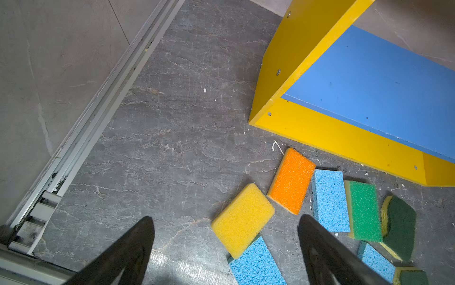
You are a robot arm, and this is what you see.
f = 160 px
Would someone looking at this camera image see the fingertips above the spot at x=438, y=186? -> no
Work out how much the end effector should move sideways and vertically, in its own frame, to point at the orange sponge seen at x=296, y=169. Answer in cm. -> right by 15.6 cm and down by 13.3 cm
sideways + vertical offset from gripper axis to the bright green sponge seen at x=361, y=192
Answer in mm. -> right by 312 mm and down by 187 mm
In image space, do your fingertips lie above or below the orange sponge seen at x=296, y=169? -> below
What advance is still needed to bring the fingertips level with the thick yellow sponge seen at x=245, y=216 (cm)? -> 14.4 cm
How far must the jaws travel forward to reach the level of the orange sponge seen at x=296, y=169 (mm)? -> 220 mm
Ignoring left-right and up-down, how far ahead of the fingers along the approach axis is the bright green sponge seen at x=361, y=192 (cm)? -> 20.8 cm
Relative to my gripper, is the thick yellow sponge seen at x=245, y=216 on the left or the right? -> right
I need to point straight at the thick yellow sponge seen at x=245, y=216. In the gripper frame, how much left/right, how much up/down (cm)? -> right by 3.8 cm and down by 17.5 cm
